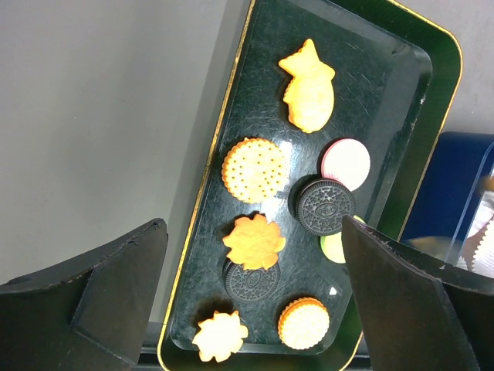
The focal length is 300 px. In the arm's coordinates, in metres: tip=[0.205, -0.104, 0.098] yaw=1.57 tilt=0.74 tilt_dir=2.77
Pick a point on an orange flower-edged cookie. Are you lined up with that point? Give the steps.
Orange flower-edged cookie: at (255, 241)
Going straight down, the gripper lands at: (219, 191)
Error right in the image ≈ 0.022 m
Error up in the image ≈ -0.036 m
Image right, in the arm's axes = (cos(yaw), sin(yaw)) = (cos(1.57), sin(1.57)) = (0.001, 1.000)
Image up, in the arm's axes = (-sin(yaw), cos(yaw)) = (-1.000, 0.001)
Move = error right * image right + error up * image up = 0.022 * (0.001, 1.000) + (-0.036) * (-1.000, 0.001) = (0.036, 0.022) m
Target = tip + move = (0.205, -0.104) + (0.036, 0.022) = (0.241, -0.082) m
Distance to move = sqrt(0.036^2 + 0.022^2) = 0.042 m
Lined up (within 0.02 m)? 0.042 >= 0.02, so no
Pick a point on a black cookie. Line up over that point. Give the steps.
Black cookie: at (325, 201)
Going straight down, the gripper lands at: (219, 191)
Error right in the image ≈ 0.080 m
Error up in the image ≈ -0.010 m
Image right, in the arm's axes = (cos(yaw), sin(yaw)) = (cos(1.57), sin(1.57)) = (0.001, 1.000)
Image up, in the arm's axes = (-sin(yaw), cos(yaw)) = (-1.000, 0.001)
Move = error right * image right + error up * image up = 0.080 * (0.001, 1.000) + (-0.010) * (-1.000, 0.001) = (0.010, 0.080) m
Target = tip + move = (0.205, -0.104) + (0.010, 0.080) = (0.215, -0.024) m
Distance to move = sqrt(0.010^2 + 0.080^2) = 0.081 m
Already lined up (within 0.02 m)? 0.081 >= 0.02, so no
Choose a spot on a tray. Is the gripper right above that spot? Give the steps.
Tray: at (391, 103)
Going straight down, the gripper lands at: (219, 191)
Error right in the image ≈ 0.148 m
Error up in the image ≈ 0.066 m
Image right, in the arm's axes = (cos(yaw), sin(yaw)) = (cos(1.57), sin(1.57)) = (0.001, 1.000)
Image up, in the arm's axes = (-sin(yaw), cos(yaw)) = (-1.000, 0.001)
Move = error right * image right + error up * image up = 0.148 * (0.001, 1.000) + 0.066 * (-1.000, 0.001) = (-0.066, 0.148) m
Target = tip + move = (0.205, -0.104) + (-0.066, 0.148) = (0.139, 0.044) m
Distance to move = sqrt((-0.066)^2 + 0.148^2) = 0.162 m
Lined up (within 0.02 m)? 0.162 >= 0.02, so no
